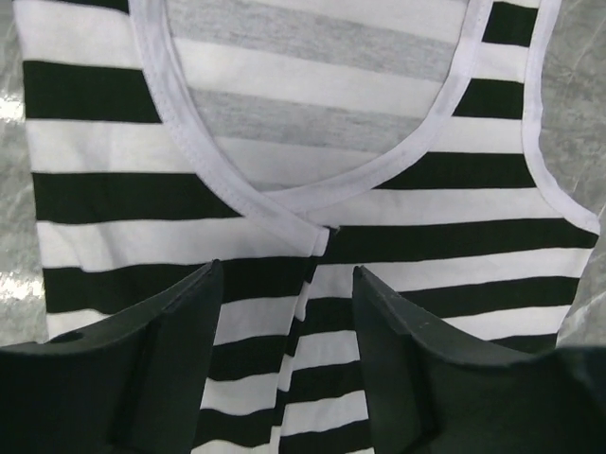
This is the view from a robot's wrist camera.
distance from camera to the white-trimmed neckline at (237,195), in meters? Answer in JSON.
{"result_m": 0.170}
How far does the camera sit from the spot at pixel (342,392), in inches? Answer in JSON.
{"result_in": 8.1}
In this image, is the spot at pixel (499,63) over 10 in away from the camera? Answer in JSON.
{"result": false}
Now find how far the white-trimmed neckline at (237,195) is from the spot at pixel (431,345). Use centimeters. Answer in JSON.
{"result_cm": 11.8}
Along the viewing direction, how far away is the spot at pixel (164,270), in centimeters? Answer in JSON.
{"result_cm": 16.7}
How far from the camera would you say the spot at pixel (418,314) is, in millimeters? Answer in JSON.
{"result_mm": 96}
